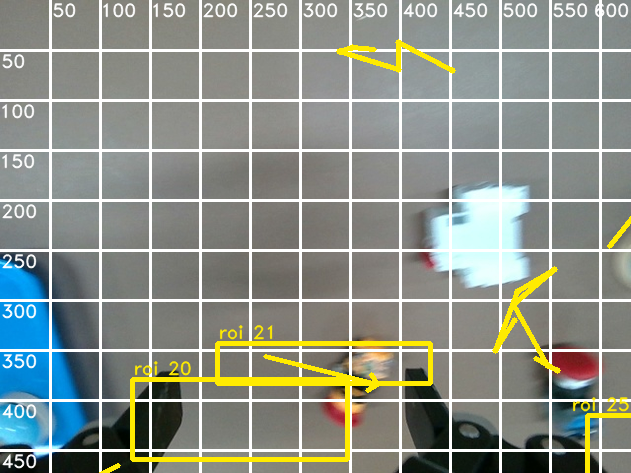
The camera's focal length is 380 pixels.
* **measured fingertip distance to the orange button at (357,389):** 19.9cm
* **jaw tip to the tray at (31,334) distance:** 35.6cm
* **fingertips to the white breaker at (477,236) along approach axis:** 13.2cm
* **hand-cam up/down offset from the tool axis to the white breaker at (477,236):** 4.5cm up
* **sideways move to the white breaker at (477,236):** 13.4cm to the right
